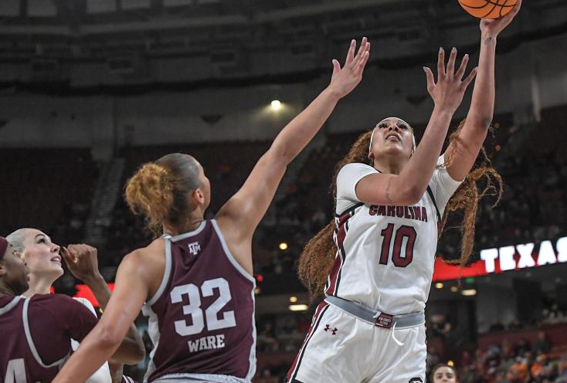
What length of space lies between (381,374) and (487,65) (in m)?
1.68

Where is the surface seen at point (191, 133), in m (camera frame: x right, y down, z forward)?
(-3.31, -2.08, 31.91)

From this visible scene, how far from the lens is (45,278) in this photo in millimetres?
4871

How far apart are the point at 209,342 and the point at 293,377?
1.11 metres

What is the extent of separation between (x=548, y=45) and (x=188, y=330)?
26.9m

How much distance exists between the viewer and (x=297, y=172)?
30.2 meters

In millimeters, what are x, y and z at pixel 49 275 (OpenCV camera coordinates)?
(-1273, 456, 4827)

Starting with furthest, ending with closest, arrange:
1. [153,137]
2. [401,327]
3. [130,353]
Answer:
[153,137] → [401,327] → [130,353]

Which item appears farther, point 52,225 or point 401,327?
point 52,225

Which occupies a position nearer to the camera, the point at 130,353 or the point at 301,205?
the point at 130,353

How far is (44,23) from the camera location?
28610mm

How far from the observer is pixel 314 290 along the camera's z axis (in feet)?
17.5

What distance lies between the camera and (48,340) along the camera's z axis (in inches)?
140

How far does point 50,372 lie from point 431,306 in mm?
25632

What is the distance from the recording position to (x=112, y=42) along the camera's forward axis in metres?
29.7

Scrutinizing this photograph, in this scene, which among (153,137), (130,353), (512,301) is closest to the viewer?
(130,353)

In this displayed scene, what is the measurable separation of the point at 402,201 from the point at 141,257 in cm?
145

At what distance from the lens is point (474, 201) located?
506 centimetres

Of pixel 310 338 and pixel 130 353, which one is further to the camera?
pixel 310 338

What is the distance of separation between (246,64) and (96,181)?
653cm

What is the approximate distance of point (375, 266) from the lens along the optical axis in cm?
447

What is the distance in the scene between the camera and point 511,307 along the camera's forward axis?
86.6 ft

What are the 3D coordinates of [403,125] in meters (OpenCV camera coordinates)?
(0.67, -0.37, 4.87)
